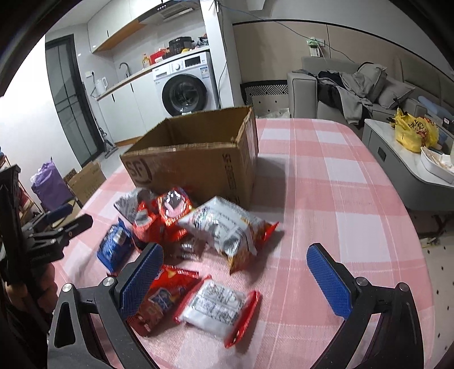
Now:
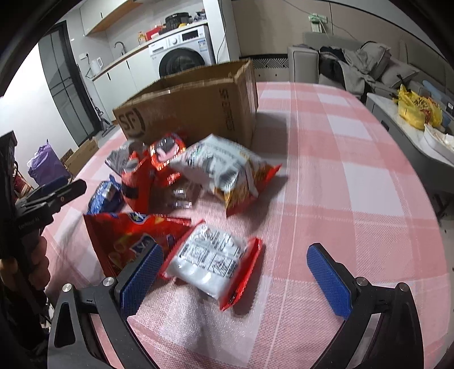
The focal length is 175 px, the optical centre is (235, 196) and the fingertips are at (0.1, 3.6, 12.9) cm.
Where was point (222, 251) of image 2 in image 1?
[226, 304]
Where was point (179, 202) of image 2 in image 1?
[186, 254]
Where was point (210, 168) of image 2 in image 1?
[215, 232]
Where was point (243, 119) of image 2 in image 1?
[244, 179]
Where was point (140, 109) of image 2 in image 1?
[146, 160]
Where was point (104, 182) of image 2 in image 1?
[114, 226]
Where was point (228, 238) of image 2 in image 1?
[231, 294]
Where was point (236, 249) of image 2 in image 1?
[237, 302]
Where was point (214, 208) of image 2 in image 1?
[218, 261]
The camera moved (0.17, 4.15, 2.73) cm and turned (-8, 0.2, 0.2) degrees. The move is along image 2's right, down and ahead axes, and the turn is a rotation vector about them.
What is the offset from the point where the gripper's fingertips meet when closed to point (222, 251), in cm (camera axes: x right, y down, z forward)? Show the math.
Match in image 1: (226, 304)
Lens distortion: too large to triangulate
Depth ≈ 13.6 cm
Right of the camera = (x − centre x) × depth ÷ focal length = (222 − 235) × 13.6 ÷ 175 = -1.0 cm
Down from the camera = (y − centre y) × depth ÷ focal length = (251 − 196) × 13.6 ÷ 175 = 4.3 cm
From the fingertips = (right, down, depth) − fingertips = (-1.0, 4.3, 13.6) − (0.1, 3.6, 12.9) = (-1.1, 0.7, 0.7) cm
Would the fingertips close on that exact spot? yes
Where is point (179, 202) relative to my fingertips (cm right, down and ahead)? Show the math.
Match in image 1: (186, 254)
Lens distortion: too large to triangulate
Depth ≈ 20.7 cm
Right of the camera ≈ -6.9 cm
Down from the camera ≈ 0.7 cm
From the fingertips = (right, down, depth) − fingertips = (-6.9, 0.7, 20.7) − (0.1, 3.6, 12.9) = (-7.0, -2.9, 7.8) cm
Would the fingertips close on that exact spot? no
